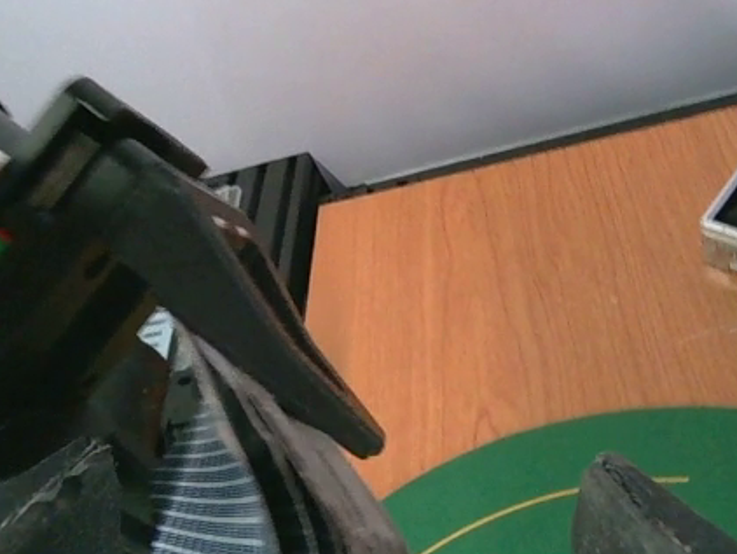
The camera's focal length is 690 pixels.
Q: Does the spot at [591, 130] sit beyond the 35 centimetres mark from the camera? Reply YES or NO.
A: YES
Q: Answer this for the image: the spot at [690, 373] closer to the camera than the spot at [580, 247]? Reply YES or NO.
A: YES
Q: The spot at [385, 320] — depth? Measure in centimetres.
A: 44 centimetres
Q: From this vantage point, how far off is the spot at [549, 491]? Measure in centimetres.
A: 34 centimetres
Q: depth from camera for the spot at [668, 9]
Measure in centimetres.
A: 47 centimetres
Q: distance camera the spot at [544, 201]
Measure in centimetres.
A: 46 centimetres
Q: If you measured straight from the spot at [549, 491] to the spot at [668, 9] with a ruler, what would you get? Measure in centimetres.
A: 34 centimetres
